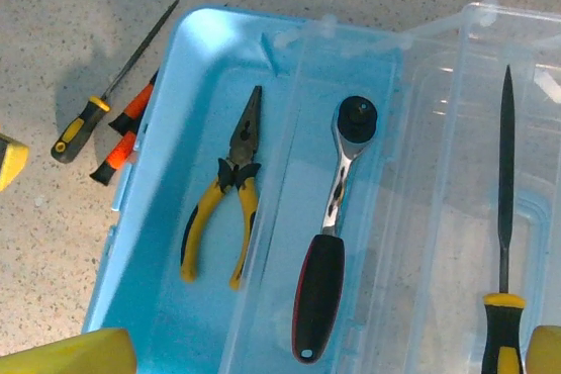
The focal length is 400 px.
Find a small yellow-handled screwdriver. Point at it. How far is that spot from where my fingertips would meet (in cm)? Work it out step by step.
Where the fingertips would meet: at (329, 348), depth: about 9.3 cm
Small yellow-handled screwdriver: at (74, 136), depth: about 32.0 cm
Ahead = object depth - fingertip depth = 32.0 - 9.3 = 22.7 cm
Right of the fingertips: about -20.5 cm
Down from the fingertips: about -8.7 cm
Total distance = sqrt(ahead^2 + right^2 + down^2) = sqrt(22.7^2 + (-20.5)^2 + (-8.7)^2) = 31.8 cm
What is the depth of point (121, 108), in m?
0.34
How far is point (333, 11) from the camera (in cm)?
33.9
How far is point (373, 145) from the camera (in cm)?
24.0
